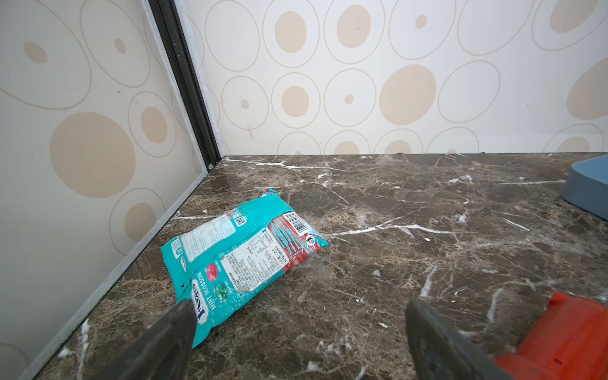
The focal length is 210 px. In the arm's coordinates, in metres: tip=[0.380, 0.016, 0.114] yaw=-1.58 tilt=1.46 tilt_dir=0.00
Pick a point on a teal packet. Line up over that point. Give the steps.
Teal packet: pixel (243, 250)
Going straight down, the gripper lands: below the image
Offset right in the image ≈ -0.070 m
Offset up in the image ≈ 0.108 m
Image right, in the arm's axes = (cos(yaw), sin(yaw)) = (cos(-1.58), sin(-1.58)) = (-0.009, -1.000)
Image up, in the arm's axes = (-sin(yaw), cos(yaw)) = (1.000, -0.009)
Move = offset right × image right + offset up × image up = -0.070 × (-0.009, -1.000) + 0.108 × (1.000, -0.009) = (0.109, 0.069) m
Goal = tip + move = (0.380, 0.016) + (0.109, 0.069) = (0.489, 0.085) m
Length of the move = √(0.109² + 0.069²) = 0.129 m
Already lined up (within 0.02 m)? 0.129 ≥ 0.02, so no
